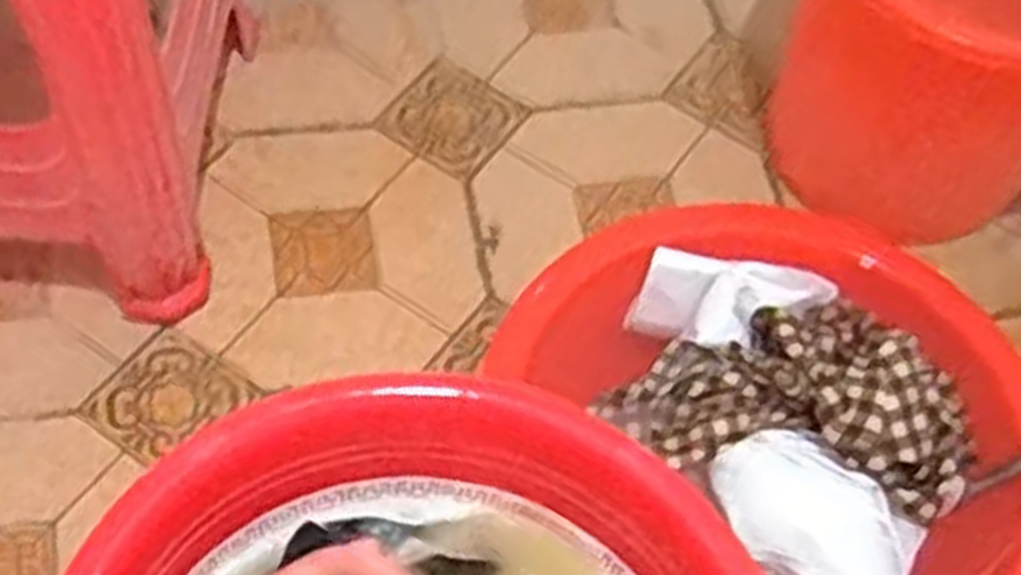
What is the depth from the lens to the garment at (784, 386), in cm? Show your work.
Edge pixels: (598, 401), (967, 490)
Real size parallel to the image plane ≈ 29.2 cm
Size in pixels = √((967 - 598)² + (490 - 401)²) = 380 px
Focal length ≈ 1220 px
Distance from the camera = focal length · real size / size in pixels = 1220 · 29.2 / 380 = 93.7 cm
